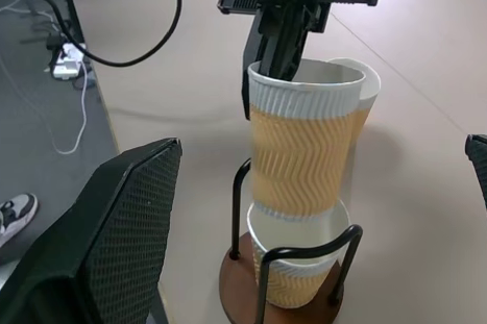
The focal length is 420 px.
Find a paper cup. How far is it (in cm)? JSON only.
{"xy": [301, 118], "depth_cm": 22.5}
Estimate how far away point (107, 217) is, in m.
0.066
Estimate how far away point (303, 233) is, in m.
0.268
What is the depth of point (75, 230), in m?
0.063
